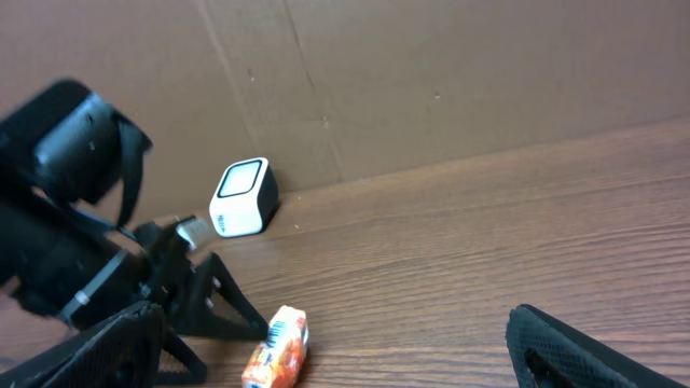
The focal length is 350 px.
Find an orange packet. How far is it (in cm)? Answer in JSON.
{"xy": [272, 371], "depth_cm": 26.9}
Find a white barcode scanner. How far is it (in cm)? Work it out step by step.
Location: (243, 208)
Edge pixels: (210, 205), (277, 190)
Apparent size = sqrt((277 - 210)^2 + (205 - 190)^2) = 69 px
Physical size ≈ 11.7 cm
Distance = focal length * physical size / apparent size = 350 * 11.7 / 69 = 59.3 cm
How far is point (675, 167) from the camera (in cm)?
41.4
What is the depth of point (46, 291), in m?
0.214
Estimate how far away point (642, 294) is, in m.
0.281
